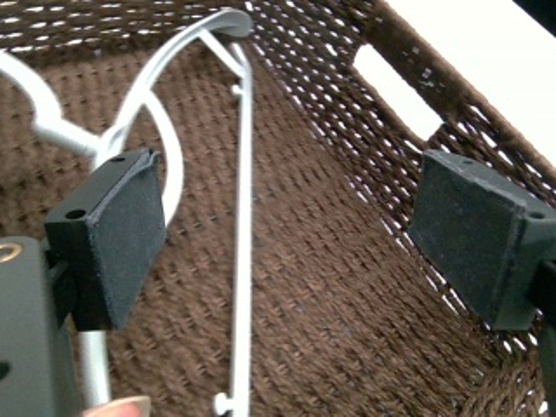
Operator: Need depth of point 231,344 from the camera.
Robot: 22.0 centimeters.
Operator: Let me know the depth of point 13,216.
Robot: 21.7 centimeters.
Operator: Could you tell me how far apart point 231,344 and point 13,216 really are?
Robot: 15.0 centimeters.
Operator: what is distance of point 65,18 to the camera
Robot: 27.9 centimeters.
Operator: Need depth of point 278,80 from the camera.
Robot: 35.1 centimeters.
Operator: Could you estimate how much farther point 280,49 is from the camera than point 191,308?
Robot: 12.0 centimeters.
